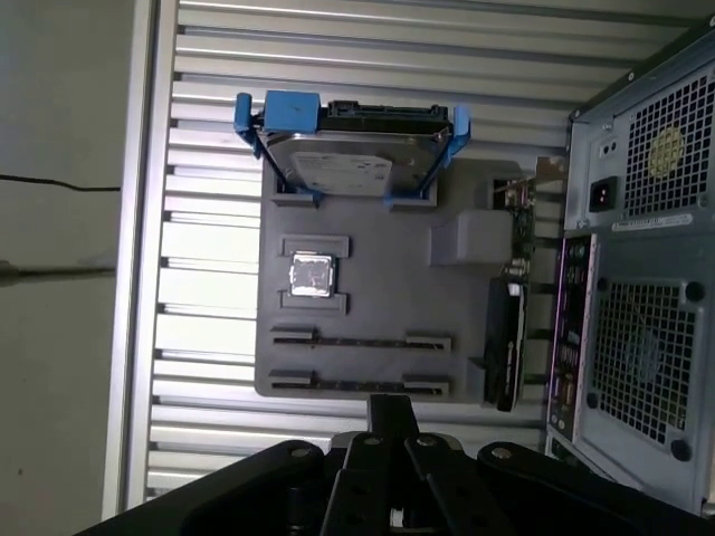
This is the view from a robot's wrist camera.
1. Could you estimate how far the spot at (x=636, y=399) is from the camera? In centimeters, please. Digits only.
26.6
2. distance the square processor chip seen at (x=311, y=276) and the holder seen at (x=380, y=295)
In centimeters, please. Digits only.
6.0
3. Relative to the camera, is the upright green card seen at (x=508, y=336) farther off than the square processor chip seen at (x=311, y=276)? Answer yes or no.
no
